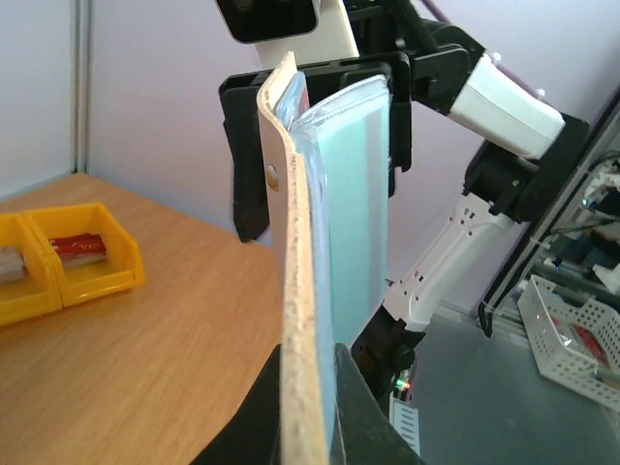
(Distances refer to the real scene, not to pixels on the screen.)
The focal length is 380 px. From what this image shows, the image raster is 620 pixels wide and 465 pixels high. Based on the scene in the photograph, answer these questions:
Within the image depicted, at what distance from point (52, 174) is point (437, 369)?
917 millimetres

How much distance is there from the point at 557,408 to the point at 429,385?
0.849 ft

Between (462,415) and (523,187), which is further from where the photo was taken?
(462,415)

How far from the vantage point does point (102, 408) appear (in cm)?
45.3

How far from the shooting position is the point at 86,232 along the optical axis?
0.676 metres

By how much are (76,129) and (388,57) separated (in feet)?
2.947

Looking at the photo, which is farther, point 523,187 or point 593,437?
point 593,437

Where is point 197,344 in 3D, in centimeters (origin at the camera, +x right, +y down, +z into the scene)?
(-16.7, 17.4, 57.5)

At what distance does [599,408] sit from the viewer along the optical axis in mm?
716

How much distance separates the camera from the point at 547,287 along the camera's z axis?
0.947m

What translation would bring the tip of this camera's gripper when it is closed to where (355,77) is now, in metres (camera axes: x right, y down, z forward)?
(0.021, -0.104, 0.079)

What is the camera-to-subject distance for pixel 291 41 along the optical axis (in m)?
0.182

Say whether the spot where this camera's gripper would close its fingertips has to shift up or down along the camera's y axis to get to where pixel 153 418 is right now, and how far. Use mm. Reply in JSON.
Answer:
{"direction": "down", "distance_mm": 198}

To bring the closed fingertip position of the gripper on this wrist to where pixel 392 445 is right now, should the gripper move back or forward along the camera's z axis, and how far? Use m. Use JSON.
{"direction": "back", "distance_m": 0.041}

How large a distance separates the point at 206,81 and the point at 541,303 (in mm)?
867

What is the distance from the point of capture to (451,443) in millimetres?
553

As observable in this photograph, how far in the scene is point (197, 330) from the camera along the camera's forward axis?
59.7cm

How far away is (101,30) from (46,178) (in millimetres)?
343

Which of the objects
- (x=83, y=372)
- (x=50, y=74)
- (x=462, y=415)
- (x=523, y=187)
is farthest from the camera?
(x=50, y=74)

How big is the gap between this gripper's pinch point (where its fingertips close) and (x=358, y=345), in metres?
0.507

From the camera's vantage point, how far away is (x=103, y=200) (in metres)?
0.822

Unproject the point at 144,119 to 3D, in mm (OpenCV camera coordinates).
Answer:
(-360, -244, 836)

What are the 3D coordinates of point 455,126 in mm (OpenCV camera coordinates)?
(280, -195, 711)

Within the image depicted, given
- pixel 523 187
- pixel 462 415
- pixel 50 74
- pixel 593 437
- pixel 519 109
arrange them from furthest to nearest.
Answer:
1. pixel 50 74
2. pixel 593 437
3. pixel 462 415
4. pixel 523 187
5. pixel 519 109

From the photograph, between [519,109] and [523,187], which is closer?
[519,109]

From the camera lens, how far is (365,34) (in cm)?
25.5

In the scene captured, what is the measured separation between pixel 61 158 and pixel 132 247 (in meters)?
0.438
